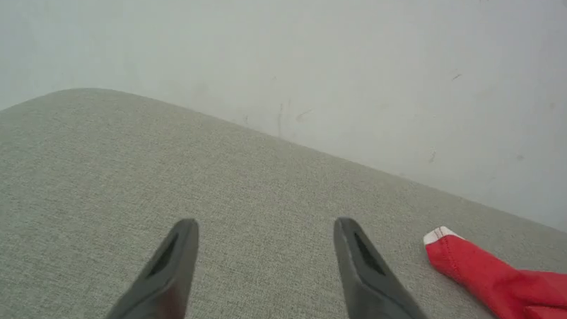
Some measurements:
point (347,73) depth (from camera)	548 mm
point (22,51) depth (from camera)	651 mm
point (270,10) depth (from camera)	530 mm
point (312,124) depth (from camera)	598 mm
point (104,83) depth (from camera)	645 mm
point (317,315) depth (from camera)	213 mm
